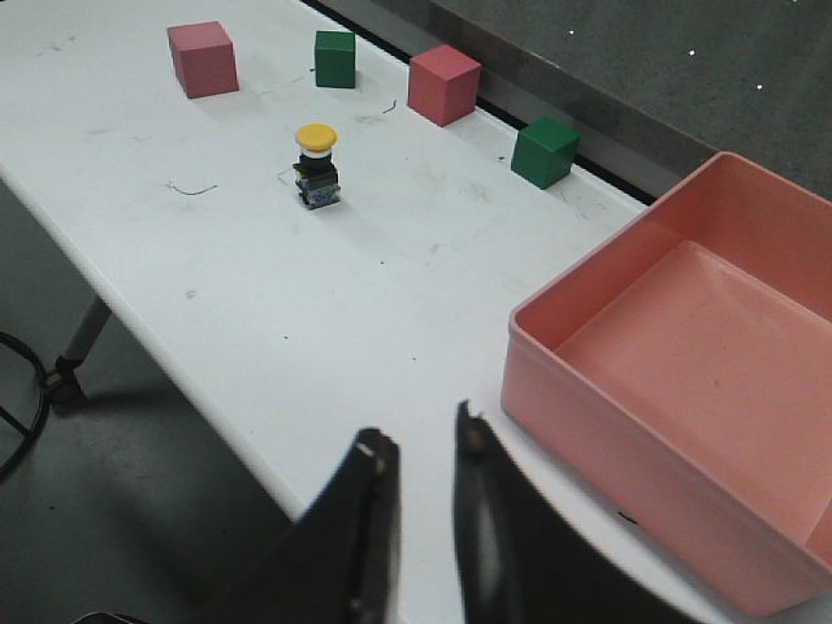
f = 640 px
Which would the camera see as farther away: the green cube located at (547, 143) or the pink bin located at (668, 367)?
That's the green cube.

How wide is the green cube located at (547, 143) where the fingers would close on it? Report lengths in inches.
The green cube located at (547, 143): about 2.5 in.

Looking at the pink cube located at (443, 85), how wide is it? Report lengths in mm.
The pink cube located at (443, 85): about 77 mm.

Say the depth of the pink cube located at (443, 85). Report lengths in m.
Maybe 0.711 m.

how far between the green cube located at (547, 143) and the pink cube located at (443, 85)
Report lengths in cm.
approx 14.0 cm

